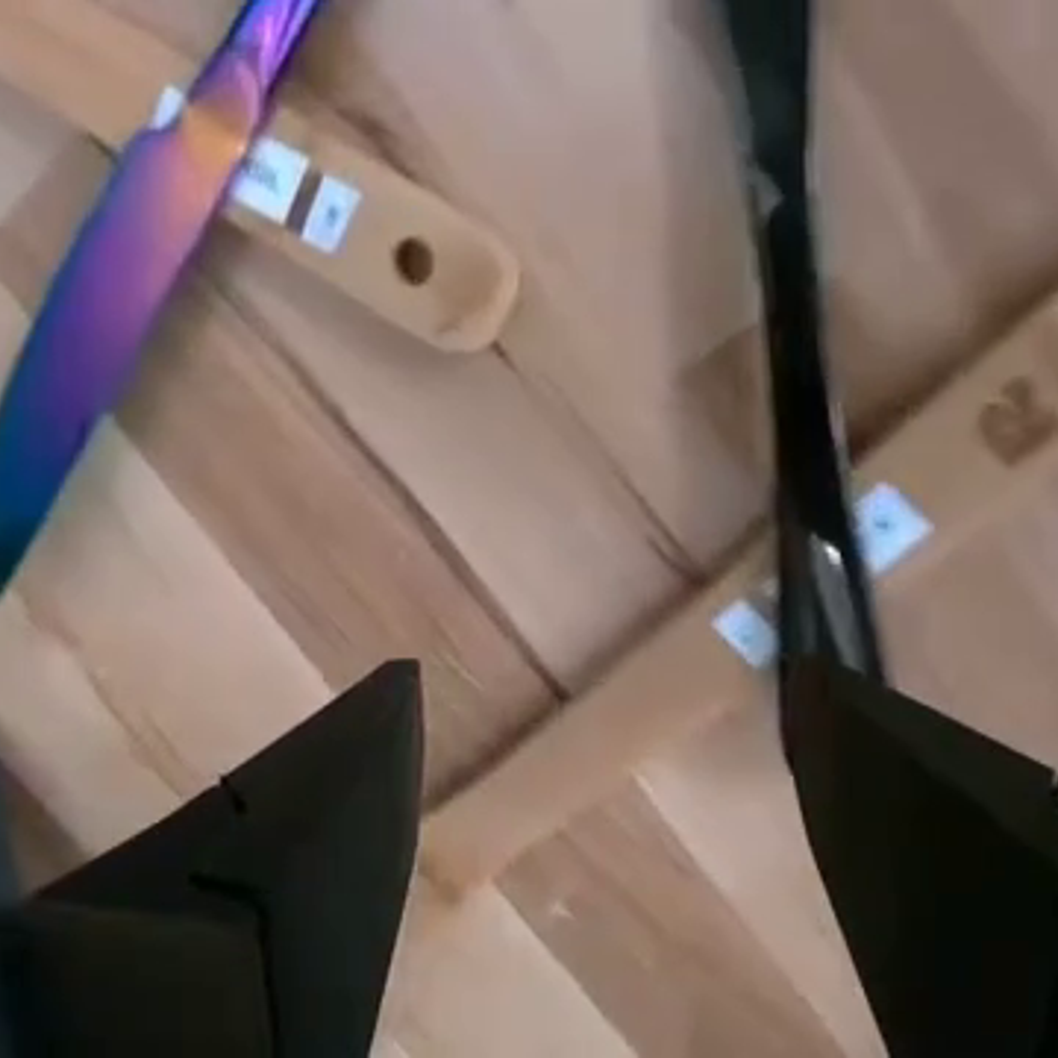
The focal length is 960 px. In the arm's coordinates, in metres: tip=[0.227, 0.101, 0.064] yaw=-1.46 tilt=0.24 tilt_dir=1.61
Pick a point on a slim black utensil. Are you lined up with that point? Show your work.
Slim black utensil: at (774, 327)
Spot straight below the gripper: (682, 494)
Offset right in the image: about 0.014 m
Offset up in the image: about 0.032 m
Image right, in the arm's axes = (cos(yaw), sin(yaw)) = (cos(-1.46), sin(-1.46)) = (0.111, -0.994)
Image up, in the arm's axes = (-sin(yaw), cos(yaw)) = (0.994, 0.111)
Move = offset right * image right + offset up * image up = 0.014 * (0.111, -0.994) + 0.032 * (0.994, 0.111) = (0.033, -0.010) m
Goal = tip + move = (0.227, 0.101) + (0.033, -0.010) = (0.260, 0.091) m
Length of the move = sqrt(0.033^2 + (-0.010)^2) = 0.034 m
Lined up (within 0.02 m)? 0.034 >= 0.02, so no
